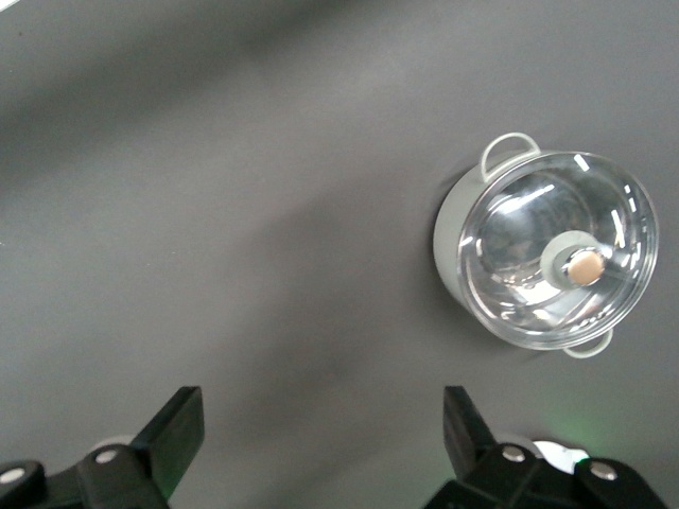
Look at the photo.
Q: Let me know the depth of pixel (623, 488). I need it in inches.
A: 3.5 in
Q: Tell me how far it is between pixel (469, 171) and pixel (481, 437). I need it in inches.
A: 20.7 in
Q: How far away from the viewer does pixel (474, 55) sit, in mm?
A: 558 mm
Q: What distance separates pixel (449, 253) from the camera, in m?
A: 0.514 m
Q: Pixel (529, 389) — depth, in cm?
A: 67.0 cm
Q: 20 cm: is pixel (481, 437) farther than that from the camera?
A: No
